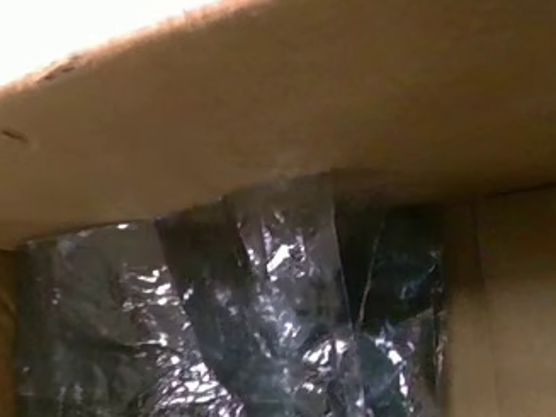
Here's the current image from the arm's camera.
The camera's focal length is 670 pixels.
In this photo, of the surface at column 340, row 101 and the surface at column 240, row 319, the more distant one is the surface at column 240, row 319.
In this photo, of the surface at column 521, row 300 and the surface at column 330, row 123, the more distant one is the surface at column 521, row 300.
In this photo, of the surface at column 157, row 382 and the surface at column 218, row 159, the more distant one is the surface at column 157, row 382.
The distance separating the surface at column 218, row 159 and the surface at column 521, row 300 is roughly 120 mm.
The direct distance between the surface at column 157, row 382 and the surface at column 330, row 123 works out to 121 mm.
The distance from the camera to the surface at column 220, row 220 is 223 mm.
